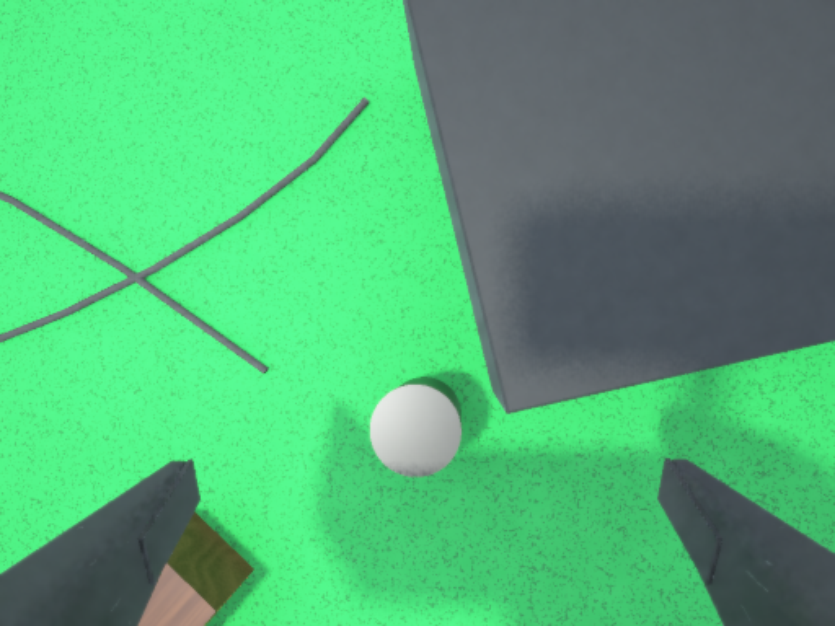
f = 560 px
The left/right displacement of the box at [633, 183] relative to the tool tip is 5 centimeters right.
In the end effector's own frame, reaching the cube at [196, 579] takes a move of 8 centimeters left, 7 centimeters down and 3 centimeters forward.
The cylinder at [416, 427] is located 4 centimeters from the end effector's fingertips.
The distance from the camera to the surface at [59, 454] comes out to 22 centimeters.
